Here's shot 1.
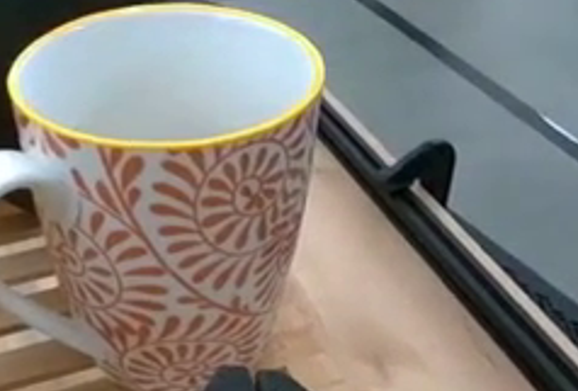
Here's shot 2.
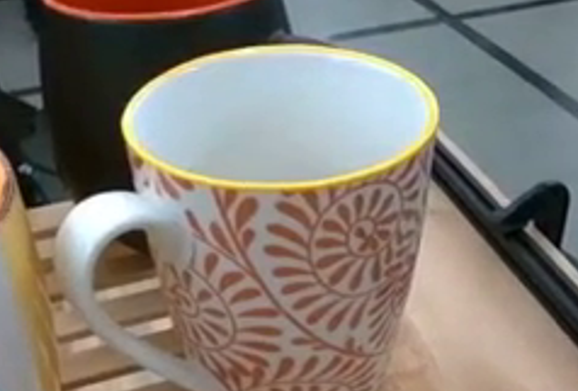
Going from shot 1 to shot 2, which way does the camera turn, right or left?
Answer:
Left.
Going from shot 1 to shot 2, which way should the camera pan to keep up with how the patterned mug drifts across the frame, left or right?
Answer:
Right.
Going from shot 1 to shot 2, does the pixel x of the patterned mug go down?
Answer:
No.
